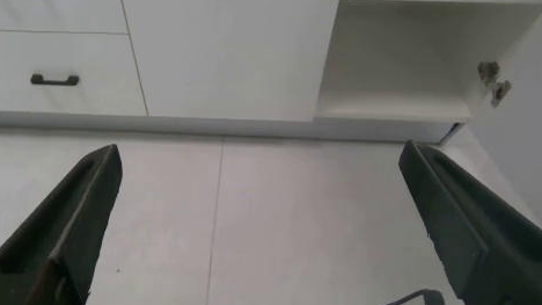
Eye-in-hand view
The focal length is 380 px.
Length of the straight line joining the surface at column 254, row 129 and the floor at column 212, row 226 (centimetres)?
28.9 centimeters
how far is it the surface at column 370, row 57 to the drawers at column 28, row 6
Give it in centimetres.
80.8 centimeters
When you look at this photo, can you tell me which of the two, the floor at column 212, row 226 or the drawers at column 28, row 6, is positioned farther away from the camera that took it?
The floor
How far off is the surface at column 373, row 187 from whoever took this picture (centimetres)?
93.0 centimeters
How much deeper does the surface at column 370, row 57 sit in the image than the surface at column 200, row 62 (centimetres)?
29.4 centimeters
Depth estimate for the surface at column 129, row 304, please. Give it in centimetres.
68.7 centimeters
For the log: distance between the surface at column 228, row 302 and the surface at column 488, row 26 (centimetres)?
80.9 centimeters
